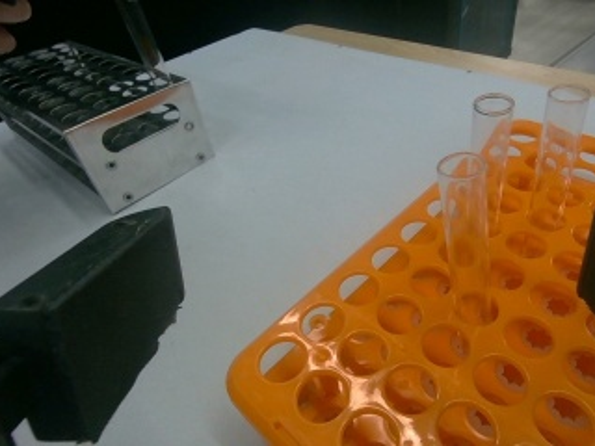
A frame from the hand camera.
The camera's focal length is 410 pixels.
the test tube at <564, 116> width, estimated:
14 mm.
